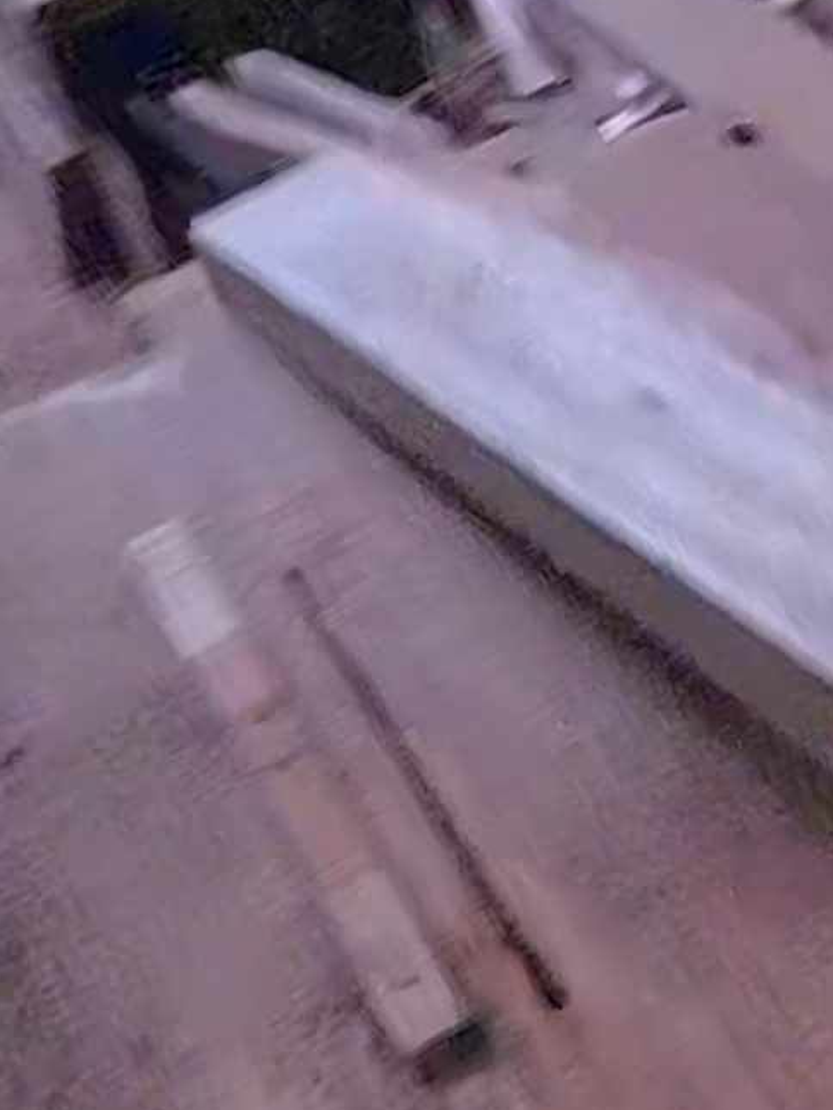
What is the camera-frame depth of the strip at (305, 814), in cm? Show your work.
Edges: (141, 535), (455, 1067)
Physical size across the view ≈ 34.6 cm
Size in pixels = √((455 - 141)² + (1067 - 535)²) = 618 px
Focal length ≈ 1150 px
Depth = focal length × physical size / size in pixels = 1150 × 34.6 / 618 = 64.4 cm
